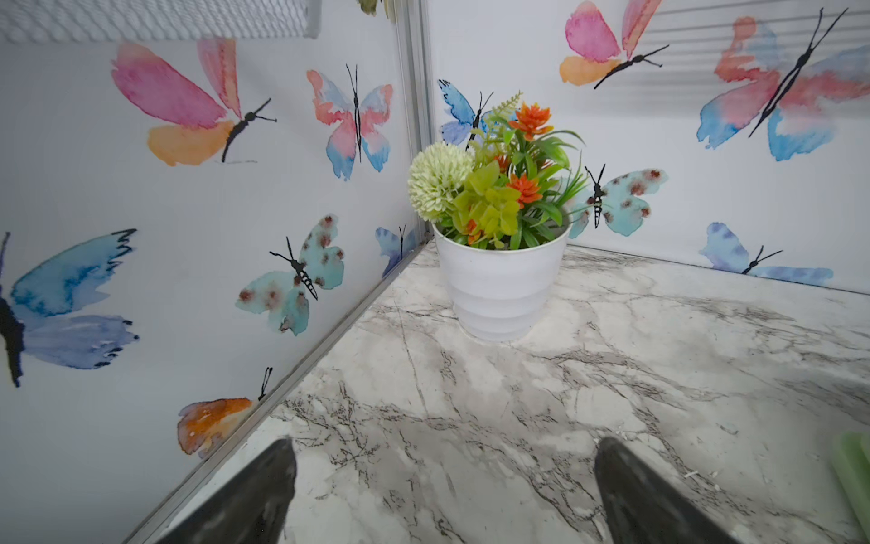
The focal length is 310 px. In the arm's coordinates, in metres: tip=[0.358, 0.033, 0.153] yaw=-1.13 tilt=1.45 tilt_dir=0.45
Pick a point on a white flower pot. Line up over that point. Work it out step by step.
White flower pot: pixel (499, 282)
Spot straight below the gripper: below the picture
Error right in the picture ≈ 0.049 m
Error up in the picture ≈ 0.159 m
Picture right, in the arm's axes = (cos(yaw), sin(yaw)) = (cos(-1.13), sin(-1.13)) = (0.427, -0.904)
Picture up, in the arm's axes = (-sin(yaw), cos(yaw)) = (0.904, 0.427)
Move = error right * picture right + error up * picture up = 0.049 * (0.427, -0.904) + 0.159 * (0.904, 0.427) = (0.165, 0.024) m
New position = tip + move = (0.358, 0.033) + (0.165, 0.024) = (0.523, 0.057) m
Length of the move = sqrt(0.165^2 + 0.024^2) = 0.167 m
Lined up to begin with (within 0.02 m)? 0.167 >= 0.02, so no
